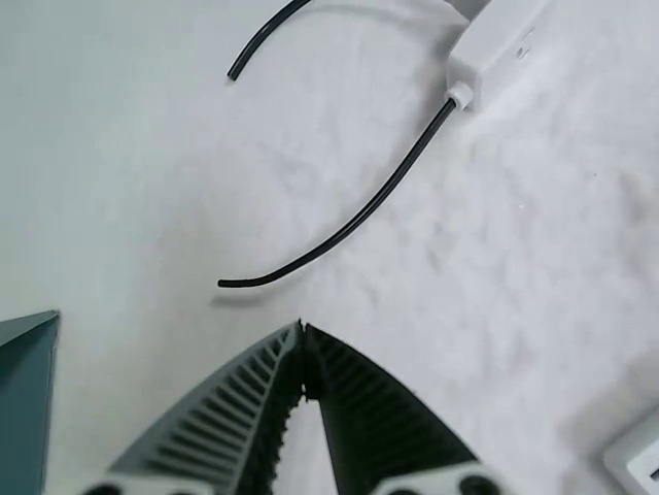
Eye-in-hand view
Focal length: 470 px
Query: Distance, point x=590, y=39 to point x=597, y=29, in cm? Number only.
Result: 0.5
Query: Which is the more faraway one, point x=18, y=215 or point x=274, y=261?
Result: point x=18, y=215
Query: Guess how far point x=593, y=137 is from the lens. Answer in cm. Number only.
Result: 16.8
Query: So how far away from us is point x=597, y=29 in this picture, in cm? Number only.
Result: 17.9
